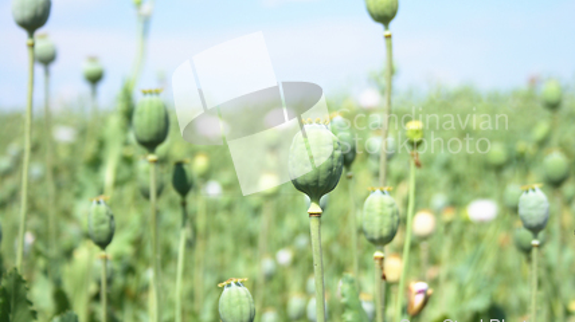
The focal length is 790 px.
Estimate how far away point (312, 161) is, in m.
0.489
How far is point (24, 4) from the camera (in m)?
0.676
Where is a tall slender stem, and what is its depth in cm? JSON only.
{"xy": [24, 161], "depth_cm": 65.3}
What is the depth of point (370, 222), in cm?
58.3
